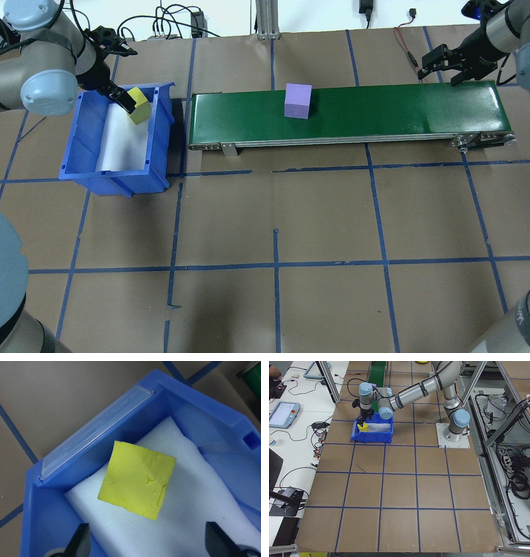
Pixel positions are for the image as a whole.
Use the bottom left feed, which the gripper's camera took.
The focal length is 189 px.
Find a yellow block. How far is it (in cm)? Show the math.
Location: (138, 479)
Edge pixels: (127, 509), (146, 448)
Size in pixels = sqrt((146 - 127)**2 + (509 - 448)**2) = 64 px
Real size ~ 6.0 cm
Depth = focal length * real size / size in pixels = 189 * 6.0 / 64 = 17.7 cm
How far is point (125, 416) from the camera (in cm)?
20.0
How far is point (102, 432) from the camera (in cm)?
20.3
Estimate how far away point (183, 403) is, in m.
0.169
